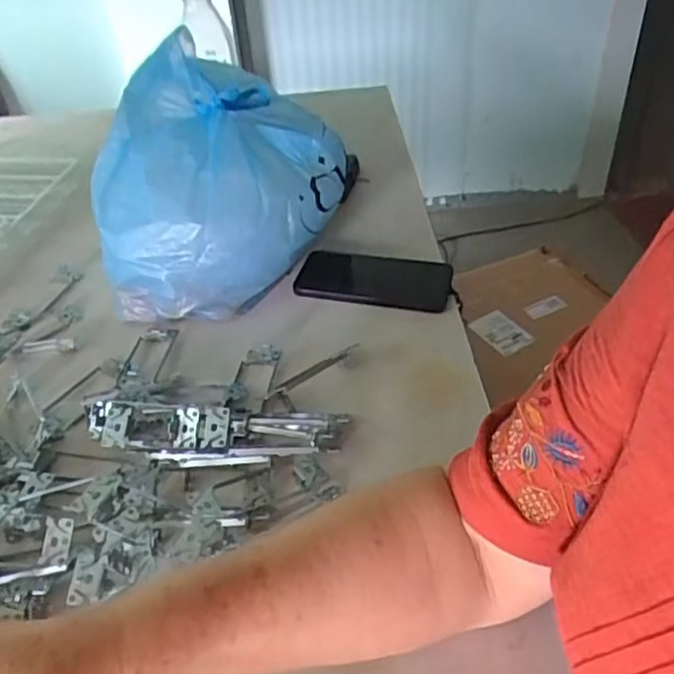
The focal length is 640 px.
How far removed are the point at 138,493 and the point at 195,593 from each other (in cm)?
20.5

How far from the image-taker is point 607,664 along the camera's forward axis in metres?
0.276

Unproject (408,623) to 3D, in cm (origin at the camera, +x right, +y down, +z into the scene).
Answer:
(4.0, 16.2, 36.1)

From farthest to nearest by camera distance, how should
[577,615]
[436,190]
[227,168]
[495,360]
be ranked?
[436,190], [495,360], [227,168], [577,615]

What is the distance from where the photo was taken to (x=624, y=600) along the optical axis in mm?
273

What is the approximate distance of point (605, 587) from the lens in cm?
28.3

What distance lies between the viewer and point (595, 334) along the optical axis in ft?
1.052

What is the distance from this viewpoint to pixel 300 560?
0.329 metres

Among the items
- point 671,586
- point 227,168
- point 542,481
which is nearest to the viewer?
point 671,586

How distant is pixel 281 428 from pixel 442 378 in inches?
6.41

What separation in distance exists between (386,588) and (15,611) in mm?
265

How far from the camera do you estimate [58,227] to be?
81.0 cm

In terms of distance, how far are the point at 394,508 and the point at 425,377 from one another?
0.238 metres

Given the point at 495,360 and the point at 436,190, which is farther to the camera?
the point at 436,190

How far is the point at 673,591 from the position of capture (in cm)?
26.1

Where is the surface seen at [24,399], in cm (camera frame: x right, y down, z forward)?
(-28.7, 5.7, 58.7)

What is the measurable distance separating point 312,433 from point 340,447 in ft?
0.086

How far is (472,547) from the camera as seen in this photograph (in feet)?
1.235

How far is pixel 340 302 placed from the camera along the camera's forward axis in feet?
2.209

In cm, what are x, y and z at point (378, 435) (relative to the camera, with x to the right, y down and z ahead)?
(3.6, 8.4, 55.0)

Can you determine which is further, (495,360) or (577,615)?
(495,360)

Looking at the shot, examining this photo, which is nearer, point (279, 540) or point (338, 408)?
point (279, 540)

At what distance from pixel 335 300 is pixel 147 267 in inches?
7.67
